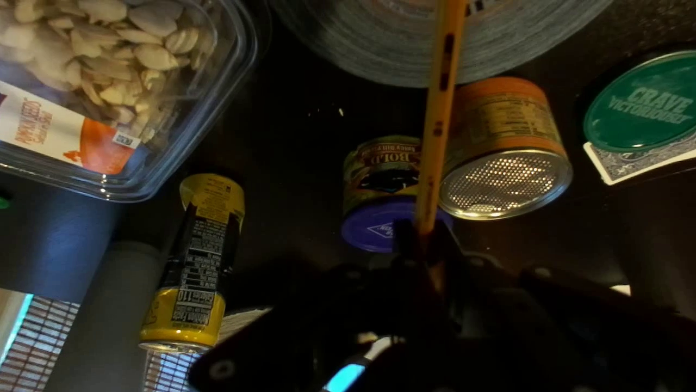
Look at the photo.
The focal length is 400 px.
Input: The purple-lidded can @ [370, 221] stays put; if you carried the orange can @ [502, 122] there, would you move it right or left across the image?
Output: Left
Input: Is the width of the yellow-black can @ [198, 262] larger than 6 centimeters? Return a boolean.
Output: False
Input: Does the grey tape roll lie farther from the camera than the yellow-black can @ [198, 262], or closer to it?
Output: Closer
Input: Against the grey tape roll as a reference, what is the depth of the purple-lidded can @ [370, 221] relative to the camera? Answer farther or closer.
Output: Farther
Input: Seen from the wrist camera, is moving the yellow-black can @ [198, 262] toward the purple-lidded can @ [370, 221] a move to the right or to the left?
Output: Right
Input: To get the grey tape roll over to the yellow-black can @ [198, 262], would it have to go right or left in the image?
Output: Left
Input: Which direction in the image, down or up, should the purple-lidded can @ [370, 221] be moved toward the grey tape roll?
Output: Up
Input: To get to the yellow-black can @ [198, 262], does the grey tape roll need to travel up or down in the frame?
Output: Down
